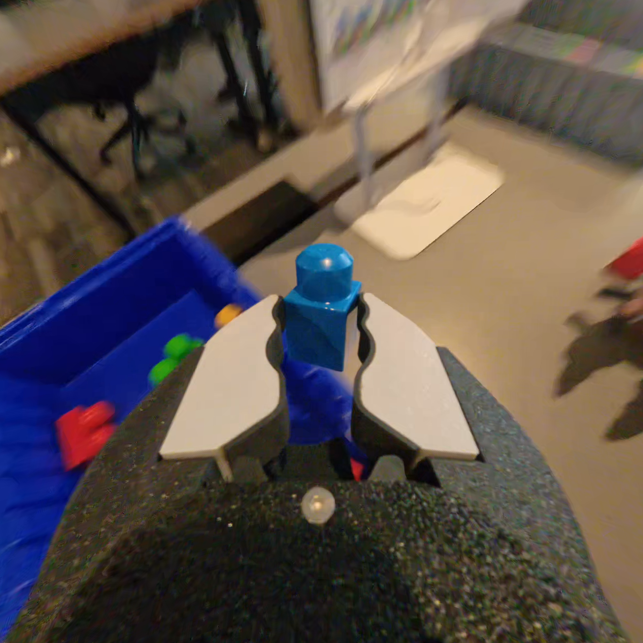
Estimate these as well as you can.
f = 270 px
I'd like to know the distance between the surface at (515, 95) and the surface at (348, 14). Tell me briefly.
The distance is about 40.3 cm.

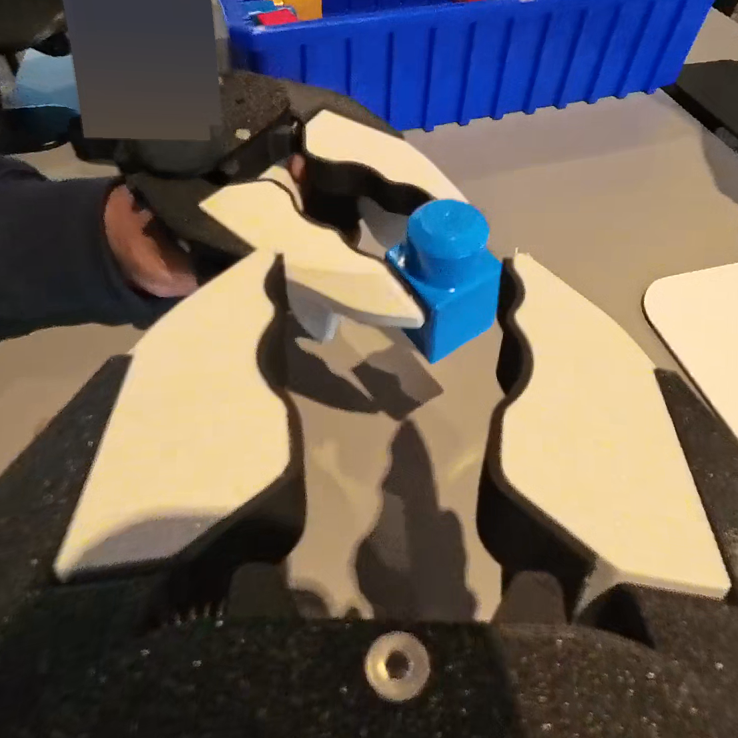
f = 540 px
I'd like to know the distance between the surface at (140, 532) and the surface at (145, 459). Tell me briefly.
The distance is about 1.1 cm.

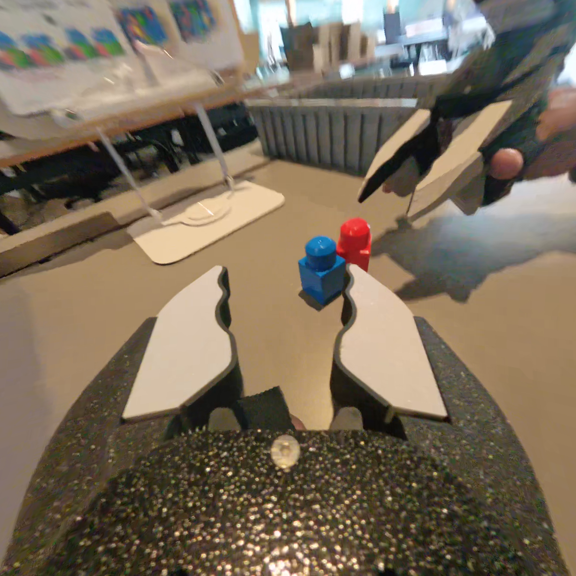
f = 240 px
I'd like to know the distance between the surface at (102, 174) and the surface at (328, 74). Tell me briefly.
The distance is about 191.6 cm.

